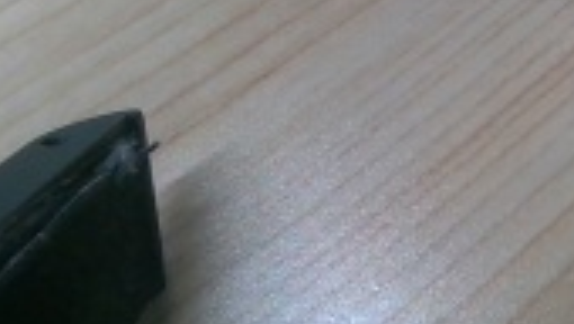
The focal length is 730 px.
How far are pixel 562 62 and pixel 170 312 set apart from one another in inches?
2.45

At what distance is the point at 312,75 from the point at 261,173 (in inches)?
0.63

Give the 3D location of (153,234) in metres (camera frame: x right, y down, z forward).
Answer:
(-0.014, 0.008, 0.085)

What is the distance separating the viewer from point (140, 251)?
0.271 ft

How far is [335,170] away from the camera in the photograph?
100mm

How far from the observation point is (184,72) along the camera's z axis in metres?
0.110

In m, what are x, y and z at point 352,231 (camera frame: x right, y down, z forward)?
(0.009, 0.009, 0.096)

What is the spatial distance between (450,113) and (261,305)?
0.035 meters

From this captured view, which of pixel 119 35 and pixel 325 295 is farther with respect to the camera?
pixel 119 35

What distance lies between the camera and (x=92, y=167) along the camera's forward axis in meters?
0.075

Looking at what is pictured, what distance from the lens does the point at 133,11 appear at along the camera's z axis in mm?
116

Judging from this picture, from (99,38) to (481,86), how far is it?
5.7 cm

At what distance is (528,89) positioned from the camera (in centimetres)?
9.8

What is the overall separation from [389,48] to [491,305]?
0.039 metres

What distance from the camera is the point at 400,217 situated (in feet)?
0.314

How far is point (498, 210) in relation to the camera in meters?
0.093

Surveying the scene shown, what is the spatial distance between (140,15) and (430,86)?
4.6cm

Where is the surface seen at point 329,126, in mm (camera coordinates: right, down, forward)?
(6, -5, 103)

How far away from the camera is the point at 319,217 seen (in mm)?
98

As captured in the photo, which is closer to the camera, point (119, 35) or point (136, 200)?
point (136, 200)
